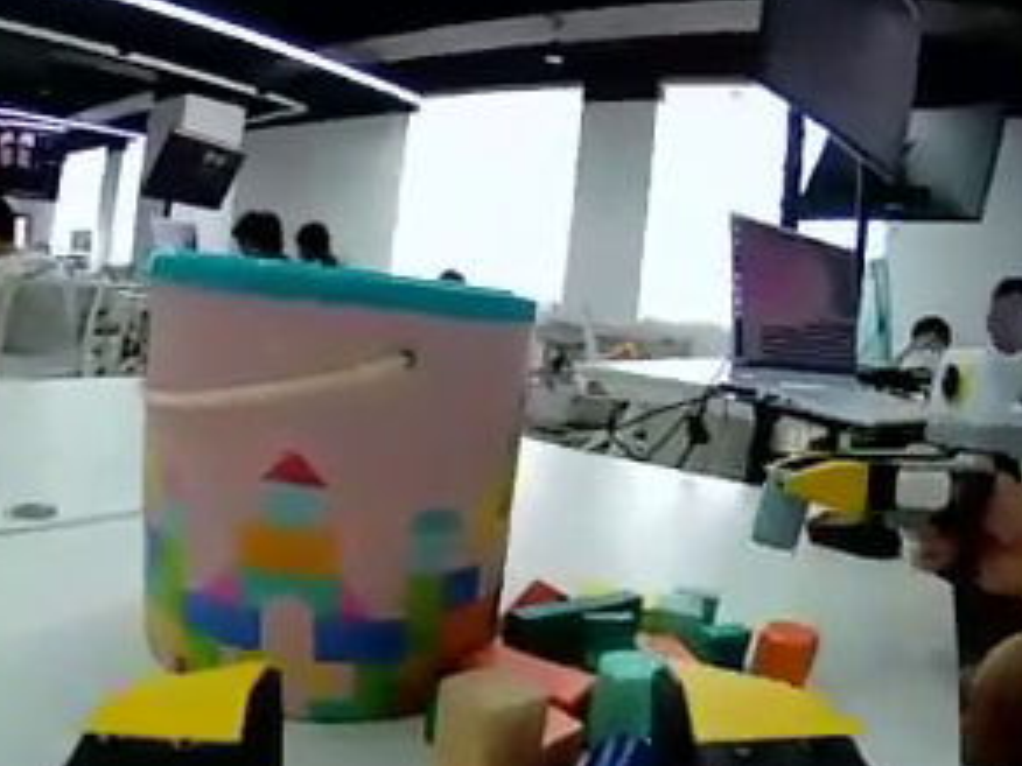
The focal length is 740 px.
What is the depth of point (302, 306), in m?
0.285
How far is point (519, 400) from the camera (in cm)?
33.9
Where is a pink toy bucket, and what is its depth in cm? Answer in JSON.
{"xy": [334, 445], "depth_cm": 29.1}
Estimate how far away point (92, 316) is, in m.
2.608
